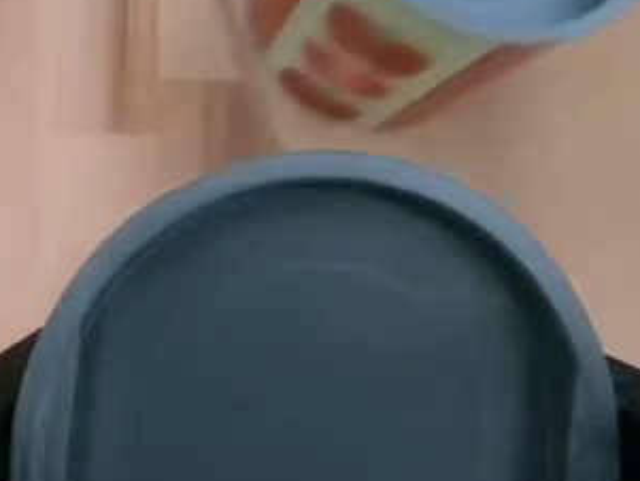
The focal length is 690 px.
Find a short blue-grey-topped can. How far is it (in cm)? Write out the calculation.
Position in the image: (313, 418)
Edges: (26, 375), (609, 375)
Size in the image = 609 - 26 = 583 px
Physical size ≈ 6.3 cm
Depth = focal length * physical size / size in the image = 690 * 6.3 / 583 = 7.5 cm
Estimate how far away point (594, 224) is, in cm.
17.0
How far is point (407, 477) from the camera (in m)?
0.078
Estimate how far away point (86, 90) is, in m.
0.302
